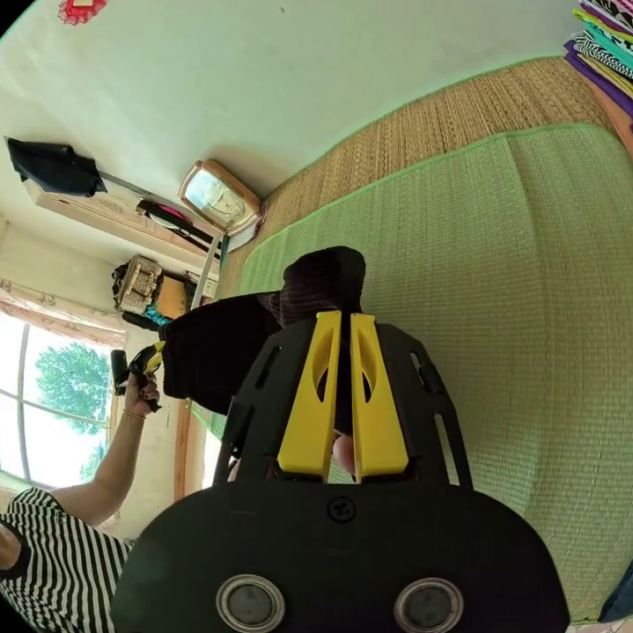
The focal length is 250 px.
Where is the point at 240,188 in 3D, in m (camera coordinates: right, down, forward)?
(-0.291, -0.474, 0.838)

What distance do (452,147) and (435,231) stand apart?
0.605 ft

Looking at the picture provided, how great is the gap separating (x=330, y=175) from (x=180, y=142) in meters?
0.585

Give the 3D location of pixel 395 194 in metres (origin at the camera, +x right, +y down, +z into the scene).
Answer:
(0.144, -0.231, 0.414)

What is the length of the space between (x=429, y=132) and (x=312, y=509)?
1.891 ft

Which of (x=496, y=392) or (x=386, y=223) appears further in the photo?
(x=386, y=223)

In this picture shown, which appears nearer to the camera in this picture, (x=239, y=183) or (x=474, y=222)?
(x=474, y=222)

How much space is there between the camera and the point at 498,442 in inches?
7.80

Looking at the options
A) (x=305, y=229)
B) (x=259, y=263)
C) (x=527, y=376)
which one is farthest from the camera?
(x=259, y=263)

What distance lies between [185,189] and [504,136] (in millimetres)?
1087

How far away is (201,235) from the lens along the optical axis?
122.7 cm

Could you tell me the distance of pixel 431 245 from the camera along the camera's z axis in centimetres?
33.2

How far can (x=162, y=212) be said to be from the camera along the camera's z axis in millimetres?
1107

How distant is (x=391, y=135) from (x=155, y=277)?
228.7cm

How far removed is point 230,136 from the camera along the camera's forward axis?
65.5 centimetres

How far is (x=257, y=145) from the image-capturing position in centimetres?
68.3

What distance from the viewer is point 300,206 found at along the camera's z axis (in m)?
0.686

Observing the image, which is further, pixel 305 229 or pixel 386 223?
pixel 305 229

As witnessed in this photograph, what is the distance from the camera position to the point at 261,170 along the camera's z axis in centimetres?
79.3

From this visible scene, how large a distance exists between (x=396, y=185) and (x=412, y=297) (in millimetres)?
237

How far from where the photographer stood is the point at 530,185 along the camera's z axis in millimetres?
224

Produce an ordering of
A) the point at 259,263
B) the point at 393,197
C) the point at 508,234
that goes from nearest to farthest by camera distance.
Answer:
the point at 508,234 < the point at 393,197 < the point at 259,263

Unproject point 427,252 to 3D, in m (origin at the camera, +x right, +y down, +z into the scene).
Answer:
(0.164, -0.097, 0.335)
